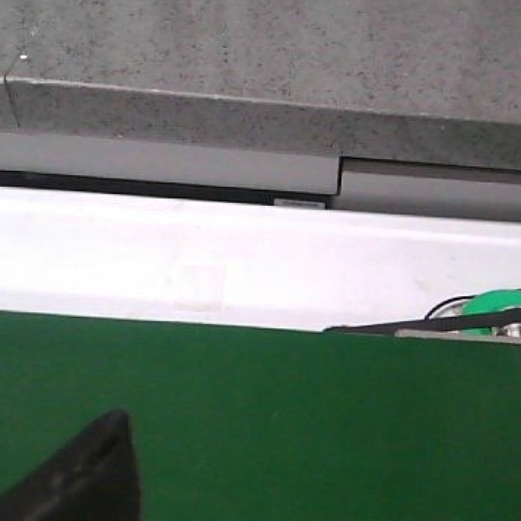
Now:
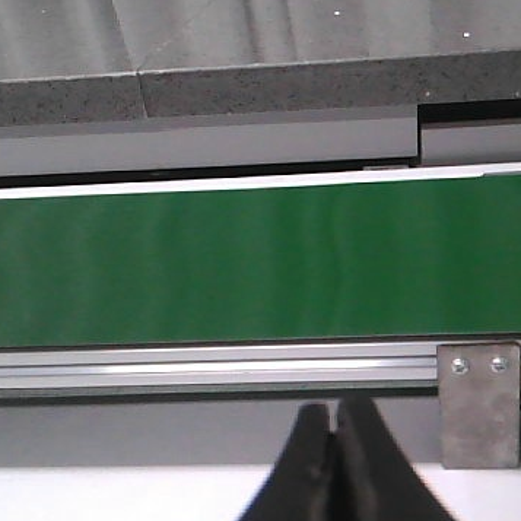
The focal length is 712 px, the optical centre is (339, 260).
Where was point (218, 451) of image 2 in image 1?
out of view
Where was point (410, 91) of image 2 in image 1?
[334, 142]
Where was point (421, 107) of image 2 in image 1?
[344, 158]
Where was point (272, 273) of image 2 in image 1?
[145, 488]
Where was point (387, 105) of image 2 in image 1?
[306, 153]
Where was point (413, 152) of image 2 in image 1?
[332, 191]
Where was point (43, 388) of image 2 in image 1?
out of view
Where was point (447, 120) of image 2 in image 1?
[372, 165]
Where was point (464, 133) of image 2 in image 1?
[389, 182]
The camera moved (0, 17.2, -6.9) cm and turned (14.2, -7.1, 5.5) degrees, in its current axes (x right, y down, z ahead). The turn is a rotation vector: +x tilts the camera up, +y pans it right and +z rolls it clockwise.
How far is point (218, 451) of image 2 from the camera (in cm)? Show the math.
In image 1: out of view, so can't triangulate
Depth by eye ≈ 35.5 cm
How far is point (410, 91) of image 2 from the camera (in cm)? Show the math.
In image 1: (334, 142)
Lens distortion: small
Corrected for the turn = (334, 142) rotated by (-14.2, 7.1, -5.5) degrees = (420, 316)
Shift in y = 316 - 91 = 225 px
Pixels from centre = 316 - 260 = 56 px
Depth = (focal length · move down - pixels from centre · move ahead) / shift = (712 · 17.2 - 56 · (-6.9)) / 225 = (12246.4 - (-386.4)) / 225 = 12632.8 / 225 = 56.1 cm
